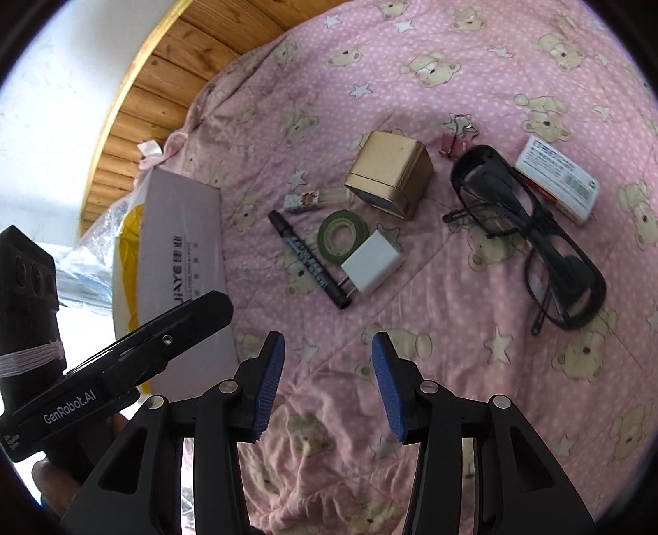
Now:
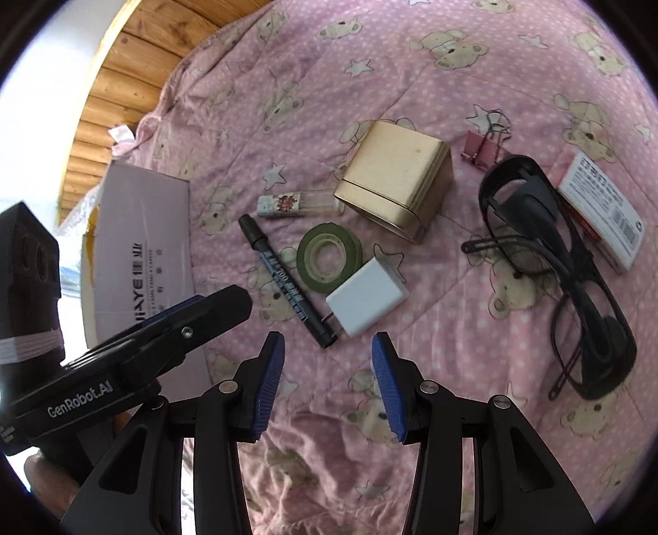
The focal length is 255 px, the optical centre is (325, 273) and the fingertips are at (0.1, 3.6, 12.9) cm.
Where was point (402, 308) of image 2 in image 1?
[401, 270]
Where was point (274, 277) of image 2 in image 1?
[299, 257]
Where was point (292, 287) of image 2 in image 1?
[314, 261]
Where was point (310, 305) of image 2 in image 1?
[328, 276]
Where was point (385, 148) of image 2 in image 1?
[378, 148]
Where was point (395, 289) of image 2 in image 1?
[394, 252]
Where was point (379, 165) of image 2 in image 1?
[374, 161]
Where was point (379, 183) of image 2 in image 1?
[375, 173]
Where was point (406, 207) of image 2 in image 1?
[394, 186]
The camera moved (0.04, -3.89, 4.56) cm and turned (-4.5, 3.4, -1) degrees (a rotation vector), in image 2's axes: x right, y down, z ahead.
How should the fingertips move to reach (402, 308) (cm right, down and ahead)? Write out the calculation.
Match in image 1: (401, 270)
Lens distortion: small
With the camera's turn undone = (401, 270) rotated by (4.5, -3.4, 1) degrees = (385, 251)
Parallax in y = 251 − 308 = -57 px
Pixels from centre = 251 − 273 = -22 px
Depth = (focal length × move down − pixels from centre × move ahead) ÷ parallax = (255 × (-3.89) − (-22) × 4.56) ÷ (-57) = (-991.95 − (-100.32)) ÷ (-57) = -891.63 ÷ (-57) = 15.6 cm
Right of the camera ≈ 4.9 cm
Down from the camera ≈ 2.2 cm
Offset = (right, down, depth) − fingertips = (4.9, 2.2, 15.6) − (0.1, 3.6, 12.9) = (4.8, -1.4, 2.7) cm
If I closed now, would that point be between the fingertips? no
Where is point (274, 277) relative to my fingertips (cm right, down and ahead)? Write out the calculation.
Match in image 1: (299, 257)
Lens distortion: small
With the camera's turn undone = (299, 257) rotated by (4.5, -3.4, 1) degrees = (284, 236)
Parallax in y = 236 − 277 = -41 px
Pixels from centre = 236 − 273 = -37 px
Depth = (focal length × move down − pixels from centre × move ahead) ÷ parallax = (255 × (-3.89) − (-37) × 4.56) ÷ (-41) = (-991.95 − (-168.72)) ÷ (-41) = -823.23 ÷ (-41) = 20.1 cm
Right of the camera = (x − centre x) × depth ÷ focal length = (274 − 325) × 20.1 ÷ 255 = -4.0 cm
Down from the camera = (y − centre y) × depth ÷ focal length = (277 − 273) × 20.1 ÷ 255 = 0.3 cm
Offset = (right, down, depth) − fingertips = (-4.0, 0.3, 20.1) − (0.1, 3.6, 12.9) = (-4.1, -3.3, 7.2) cm
If I closed now, would that point be between the fingertips? no
